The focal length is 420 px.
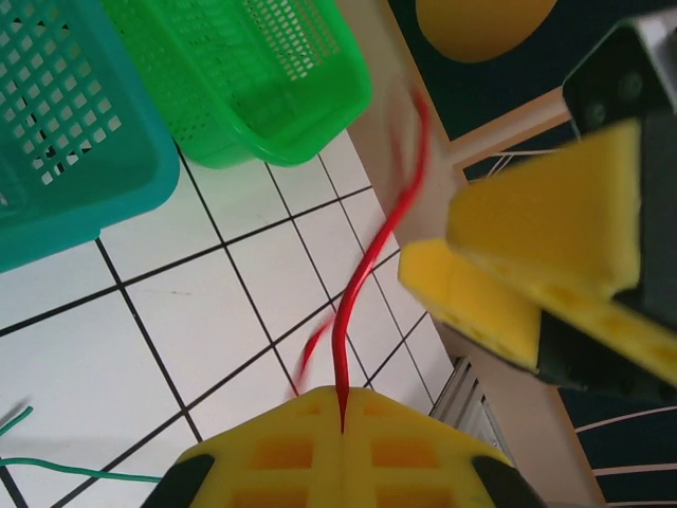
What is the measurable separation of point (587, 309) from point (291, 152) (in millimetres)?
267

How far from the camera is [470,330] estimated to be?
0.16 metres

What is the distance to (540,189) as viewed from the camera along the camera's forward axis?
0.283 feet

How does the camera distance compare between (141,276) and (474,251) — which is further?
(141,276)

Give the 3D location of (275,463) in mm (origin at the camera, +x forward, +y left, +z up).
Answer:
(72, 11, -36)

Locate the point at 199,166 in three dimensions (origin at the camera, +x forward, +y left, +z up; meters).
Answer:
(0.376, 0.123, 0.081)

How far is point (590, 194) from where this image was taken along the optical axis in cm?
7.9

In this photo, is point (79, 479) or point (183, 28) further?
point (183, 28)

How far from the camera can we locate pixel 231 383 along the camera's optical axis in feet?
1.10

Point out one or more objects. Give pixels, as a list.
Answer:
- red cable [365,270]

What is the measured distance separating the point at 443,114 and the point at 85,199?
49.4 centimetres

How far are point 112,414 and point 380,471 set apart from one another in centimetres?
26.1

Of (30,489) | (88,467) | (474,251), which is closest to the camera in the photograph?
(474,251)

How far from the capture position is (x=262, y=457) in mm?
70

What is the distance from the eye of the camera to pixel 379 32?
591mm

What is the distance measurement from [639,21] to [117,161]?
24.4 cm

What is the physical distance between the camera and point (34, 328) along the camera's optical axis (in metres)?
0.25

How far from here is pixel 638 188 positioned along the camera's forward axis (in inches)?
2.98
